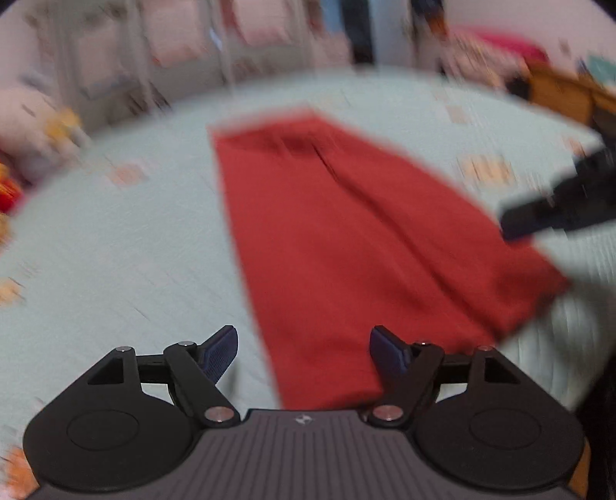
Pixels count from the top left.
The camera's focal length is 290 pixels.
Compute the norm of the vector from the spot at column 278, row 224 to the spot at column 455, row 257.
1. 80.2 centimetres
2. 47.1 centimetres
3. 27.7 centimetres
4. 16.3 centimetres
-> 4
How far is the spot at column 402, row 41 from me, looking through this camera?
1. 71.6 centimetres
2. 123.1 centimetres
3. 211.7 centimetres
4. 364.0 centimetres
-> 3
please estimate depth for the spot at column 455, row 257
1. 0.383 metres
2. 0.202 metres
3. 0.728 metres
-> 2
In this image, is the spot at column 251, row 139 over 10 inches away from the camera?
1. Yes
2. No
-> 1
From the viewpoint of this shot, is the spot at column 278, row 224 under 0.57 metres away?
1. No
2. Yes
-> 2
